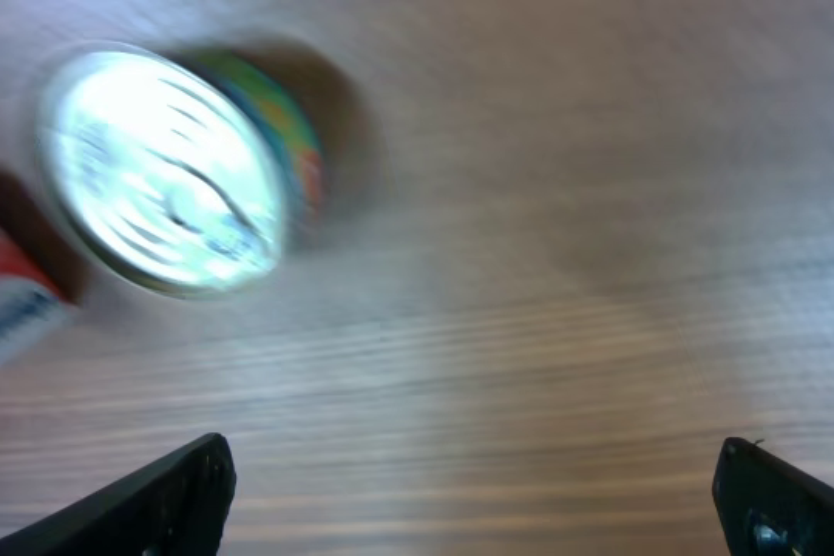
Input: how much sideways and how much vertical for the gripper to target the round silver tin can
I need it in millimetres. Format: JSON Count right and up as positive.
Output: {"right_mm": -91, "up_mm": 36}
